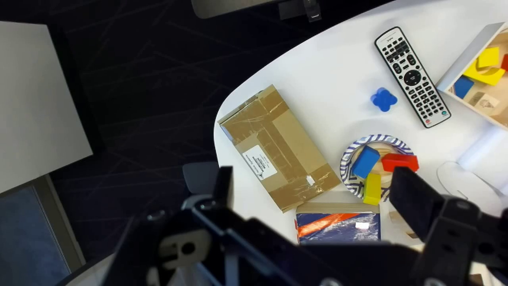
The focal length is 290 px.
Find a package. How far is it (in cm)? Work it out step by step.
Position in the image: (281, 148)
Edge pixels: (244, 102), (312, 198)
Size in the image = sqrt((312 - 244)^2 + (198 - 102)^2) = 118 px
Actual size ≈ 25.7 cm
Depth = focal length * actual size / size in the image = 290 * 25.7 / 118 = 63.2 cm
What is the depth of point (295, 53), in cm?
61.6
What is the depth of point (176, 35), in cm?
149.0
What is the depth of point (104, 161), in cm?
187.9
